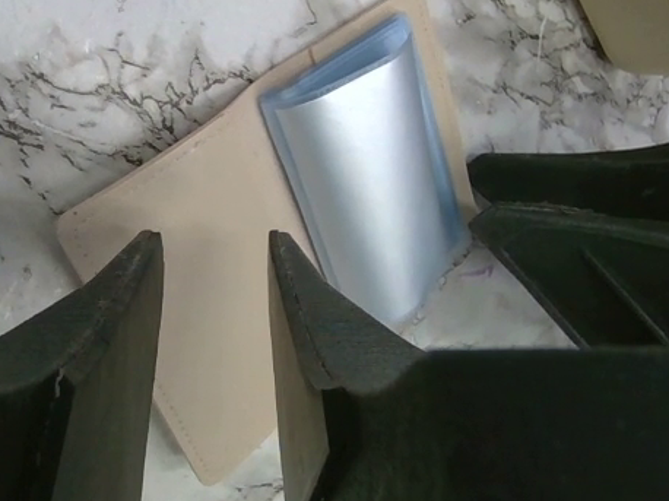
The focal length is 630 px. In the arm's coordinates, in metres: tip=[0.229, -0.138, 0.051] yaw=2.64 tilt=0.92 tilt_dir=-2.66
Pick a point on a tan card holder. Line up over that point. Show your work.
Tan card holder: pixel (205, 194)
Going straight down, the gripper lands at: (137, 215)
Gap right in the picture ≈ 0.023 m
Gap up in the picture ≈ 0.004 m
Picture right, in the arm's axes = (cos(yaw), sin(yaw)) = (cos(2.64), sin(2.64)) = (-0.877, 0.481)
Picture up, in the arm's axes = (-sin(yaw), cos(yaw)) = (-0.481, -0.877)
Move = gap right · picture right + gap up · picture up = 0.023 · (-0.877, 0.481) + 0.004 · (-0.481, -0.877) = (-0.022, 0.008) m
New position = tip + move = (0.229, -0.138) + (-0.022, 0.008) = (0.207, -0.130) m
Distance to move = √((-0.022)² + 0.008²) = 0.023 m
Lined up to begin with (within 0.02 m)? 0.023 ≥ 0.02, so no
